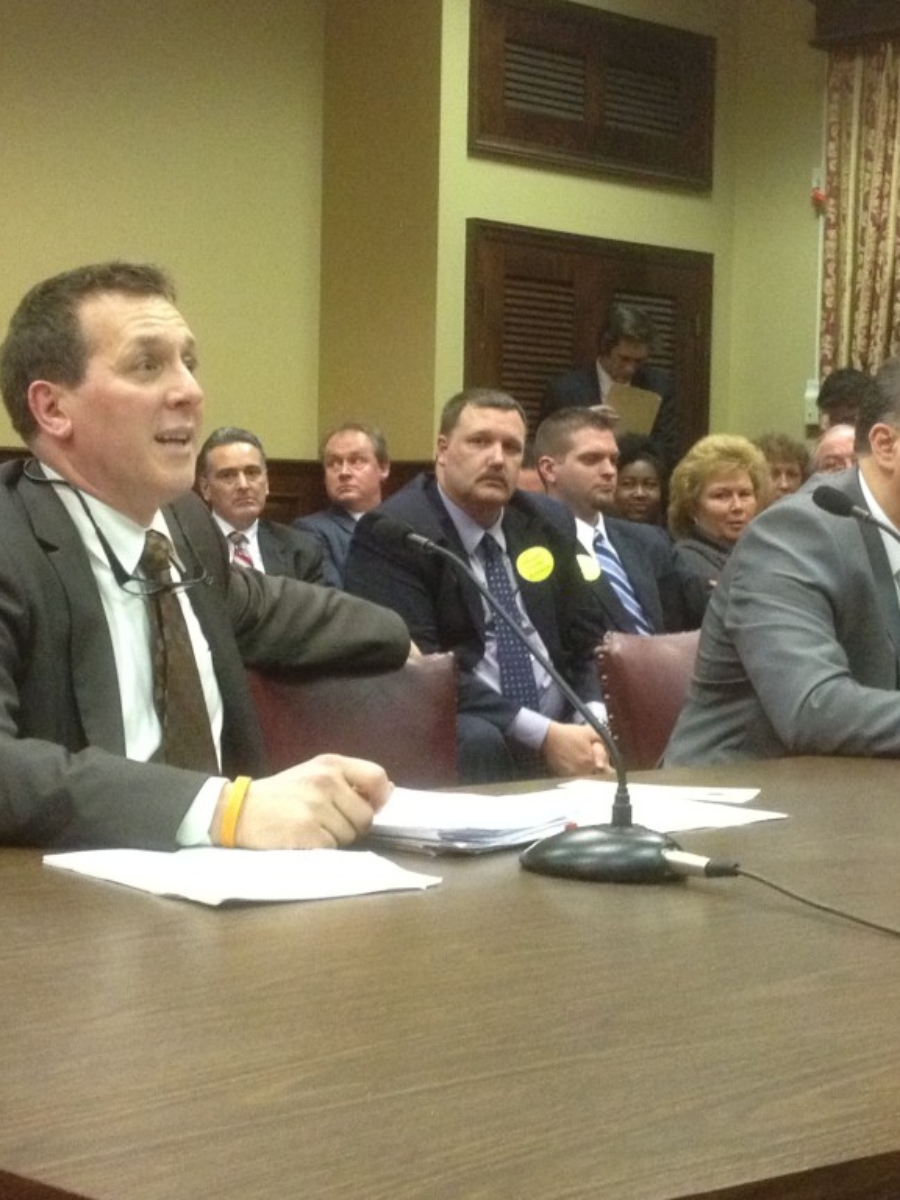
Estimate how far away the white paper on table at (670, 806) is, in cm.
193.3
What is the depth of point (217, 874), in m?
1.529
